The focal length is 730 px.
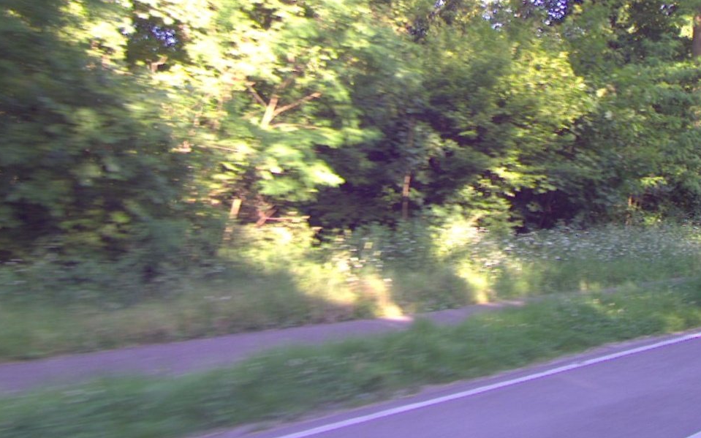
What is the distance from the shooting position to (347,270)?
12.3 m

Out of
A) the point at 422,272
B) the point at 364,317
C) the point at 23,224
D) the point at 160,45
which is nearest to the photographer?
the point at 364,317

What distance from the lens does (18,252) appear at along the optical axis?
1043 centimetres

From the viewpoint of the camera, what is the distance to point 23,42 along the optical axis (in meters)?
10.8

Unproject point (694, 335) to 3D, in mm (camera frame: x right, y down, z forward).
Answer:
(4073, 1323, 8706)

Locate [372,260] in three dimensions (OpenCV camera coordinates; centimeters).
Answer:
(37, 68, 1242)

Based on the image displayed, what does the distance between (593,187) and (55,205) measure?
13.5 meters

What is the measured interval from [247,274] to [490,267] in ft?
17.4

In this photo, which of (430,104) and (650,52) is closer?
(430,104)

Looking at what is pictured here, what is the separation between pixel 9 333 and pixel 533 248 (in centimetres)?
1078

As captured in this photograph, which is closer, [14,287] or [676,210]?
[14,287]

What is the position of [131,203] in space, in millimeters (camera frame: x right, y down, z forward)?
(-3014, -201, 9907)

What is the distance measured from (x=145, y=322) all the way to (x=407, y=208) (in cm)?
834

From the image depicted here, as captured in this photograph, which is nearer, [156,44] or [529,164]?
[529,164]

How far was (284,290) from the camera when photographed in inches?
397

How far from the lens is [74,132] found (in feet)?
30.0

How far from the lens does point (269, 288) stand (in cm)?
994

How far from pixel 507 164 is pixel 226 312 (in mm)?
8293

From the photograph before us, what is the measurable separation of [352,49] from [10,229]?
616 cm

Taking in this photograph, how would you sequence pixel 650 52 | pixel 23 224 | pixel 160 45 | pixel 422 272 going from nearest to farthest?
pixel 23 224
pixel 422 272
pixel 160 45
pixel 650 52

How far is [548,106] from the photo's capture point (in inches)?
608

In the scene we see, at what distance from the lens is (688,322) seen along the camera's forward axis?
9641 mm

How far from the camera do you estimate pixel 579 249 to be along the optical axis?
50.6 ft
